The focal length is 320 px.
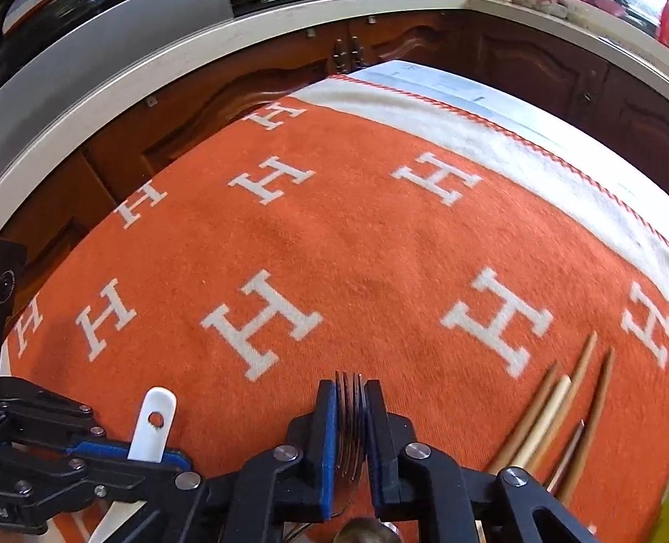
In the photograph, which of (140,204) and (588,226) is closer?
(588,226)

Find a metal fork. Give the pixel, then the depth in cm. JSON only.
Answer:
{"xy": [350, 424], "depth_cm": 11.2}

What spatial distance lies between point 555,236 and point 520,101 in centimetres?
24.3

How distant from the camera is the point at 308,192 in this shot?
0.20 metres

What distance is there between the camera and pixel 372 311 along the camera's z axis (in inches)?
5.80

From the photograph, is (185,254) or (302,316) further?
(185,254)

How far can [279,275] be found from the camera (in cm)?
16.6

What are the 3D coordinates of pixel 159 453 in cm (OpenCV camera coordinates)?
(-7.3, 7.1, 9.8)

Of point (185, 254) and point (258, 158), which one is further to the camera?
point (258, 158)

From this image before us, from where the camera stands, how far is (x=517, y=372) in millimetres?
121

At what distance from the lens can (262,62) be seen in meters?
0.35

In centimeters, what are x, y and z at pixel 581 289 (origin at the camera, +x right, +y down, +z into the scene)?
(14.1, 0.5, 14.0)

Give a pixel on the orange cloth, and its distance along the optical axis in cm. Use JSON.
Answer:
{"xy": [359, 249], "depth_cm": 17.0}

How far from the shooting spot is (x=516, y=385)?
0.12 metres

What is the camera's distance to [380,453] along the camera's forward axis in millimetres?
74

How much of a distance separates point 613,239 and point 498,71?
26.48 inches

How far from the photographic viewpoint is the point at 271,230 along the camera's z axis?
18.5 centimetres

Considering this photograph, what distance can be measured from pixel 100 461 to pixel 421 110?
0.33 m

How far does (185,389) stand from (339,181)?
0.513 feet
